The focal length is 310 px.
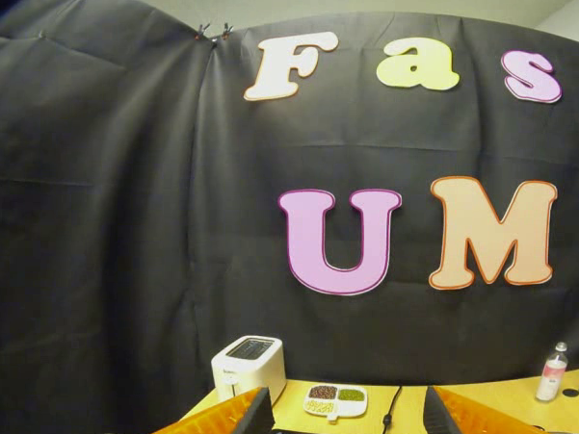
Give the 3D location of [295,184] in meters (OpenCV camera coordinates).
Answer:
(0.013, -0.097, 0.802)

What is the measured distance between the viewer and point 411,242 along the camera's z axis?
0.688m

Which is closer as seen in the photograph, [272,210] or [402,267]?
[402,267]

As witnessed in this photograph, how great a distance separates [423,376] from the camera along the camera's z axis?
2.111 feet

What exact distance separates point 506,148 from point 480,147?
0.073 metres

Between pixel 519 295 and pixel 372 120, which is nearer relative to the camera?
pixel 519 295

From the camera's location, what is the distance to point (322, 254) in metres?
0.760

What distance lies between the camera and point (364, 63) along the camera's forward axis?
0.801 m

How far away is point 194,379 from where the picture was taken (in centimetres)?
78.0

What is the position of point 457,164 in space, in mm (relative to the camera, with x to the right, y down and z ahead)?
(403, -161, 669)

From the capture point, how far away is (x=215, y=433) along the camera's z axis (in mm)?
89

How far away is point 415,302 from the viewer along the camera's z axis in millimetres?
672

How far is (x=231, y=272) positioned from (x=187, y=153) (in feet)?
1.433

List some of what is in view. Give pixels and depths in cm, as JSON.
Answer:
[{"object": "bottle", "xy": [552, 372], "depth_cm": 41.7}, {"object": "toaster", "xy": [249, 366], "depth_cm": 57.7}]

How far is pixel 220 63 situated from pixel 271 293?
2.959 ft

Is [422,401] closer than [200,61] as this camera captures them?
Yes

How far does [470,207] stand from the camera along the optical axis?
25.23 inches

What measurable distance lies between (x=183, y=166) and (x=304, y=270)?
1.675 feet
